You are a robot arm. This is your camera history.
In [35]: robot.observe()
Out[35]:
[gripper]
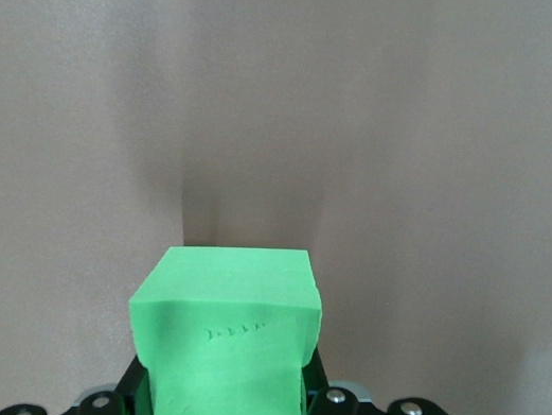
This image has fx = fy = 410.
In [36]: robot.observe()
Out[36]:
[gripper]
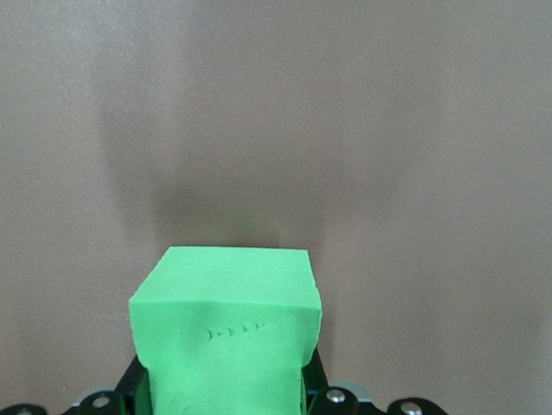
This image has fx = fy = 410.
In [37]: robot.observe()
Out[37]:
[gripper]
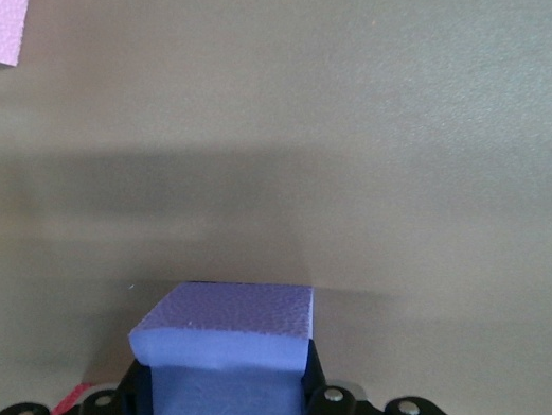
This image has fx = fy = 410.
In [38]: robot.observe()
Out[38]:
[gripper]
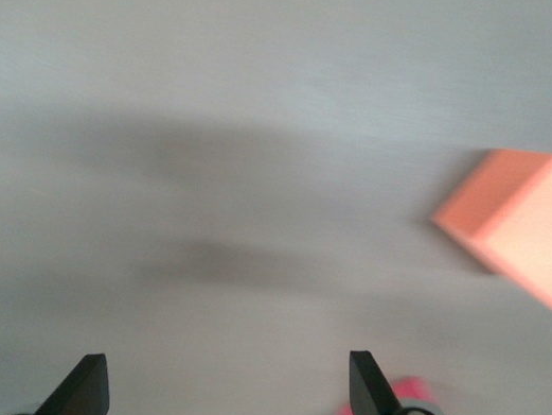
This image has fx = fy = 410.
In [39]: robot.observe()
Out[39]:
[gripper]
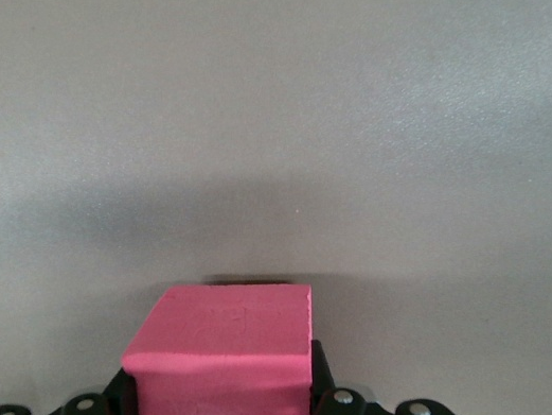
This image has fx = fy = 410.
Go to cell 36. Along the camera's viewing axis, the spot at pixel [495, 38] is 18.4 cm out.
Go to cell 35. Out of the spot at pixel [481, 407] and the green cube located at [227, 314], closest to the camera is the green cube located at [227, 314].
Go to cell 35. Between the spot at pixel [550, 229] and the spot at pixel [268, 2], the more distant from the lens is the spot at pixel [550, 229].
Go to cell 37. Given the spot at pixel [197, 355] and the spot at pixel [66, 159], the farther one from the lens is the spot at pixel [66, 159].
